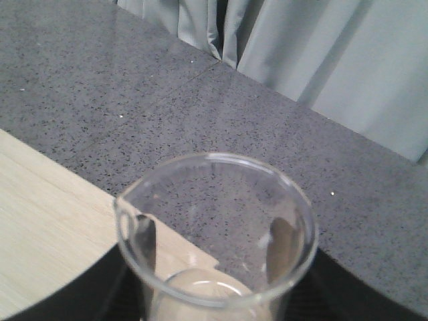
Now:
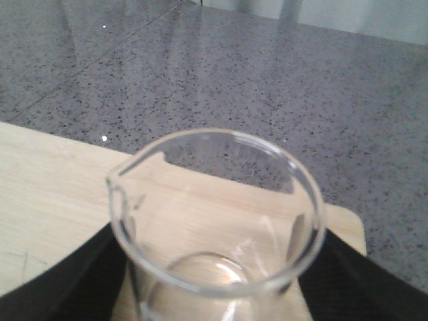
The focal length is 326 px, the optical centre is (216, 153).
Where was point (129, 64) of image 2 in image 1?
[166, 123]
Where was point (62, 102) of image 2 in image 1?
[109, 151]
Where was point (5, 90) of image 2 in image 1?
[66, 127]
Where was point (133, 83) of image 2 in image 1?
[167, 143]
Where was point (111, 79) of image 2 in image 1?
[150, 135]
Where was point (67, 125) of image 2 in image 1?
[110, 175]
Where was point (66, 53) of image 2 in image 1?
[118, 99]
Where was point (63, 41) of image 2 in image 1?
[117, 85]
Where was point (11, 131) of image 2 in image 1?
[75, 181]
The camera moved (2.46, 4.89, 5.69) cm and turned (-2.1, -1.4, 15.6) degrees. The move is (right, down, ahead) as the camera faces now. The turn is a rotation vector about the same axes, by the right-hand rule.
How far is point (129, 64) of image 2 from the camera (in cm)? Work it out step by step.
Same point in image 1: (166, 123)
Lens distortion: small
Without the rotation = (166, 123) rotated by (2.1, 1.4, -15.6) degrees = (166, 125)
Shift in y = 125 − 64 = 61 px
Pixels from centre = 125 − 153 = -28 px
Depth = (focal length × move down − pixels from centre × move ahead) / shift = (326 × 4.89 − (-28) × 5.69) / 61 = (1594.14 − (-159.32)) / 61 = 1753.46 / 61 = 28.7 cm
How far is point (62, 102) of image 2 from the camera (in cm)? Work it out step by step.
Same point in image 1: (109, 151)
Lens distortion: small
Without the rotation = (109, 151) rotated by (2.1, 1.4, -15.6) degrees = (119, 167)
Shift in y = 167 − 102 = 65 px
Pixels from centre = 167 − 153 = 14 px
Depth = (focal length × move down − pixels from centre × move ahead) / shift = (326 × 4.89 − 14 × 5.69) / 65 = (1594.14 − 79.66) / 65 = 1514.48 / 65 = 23.3 cm
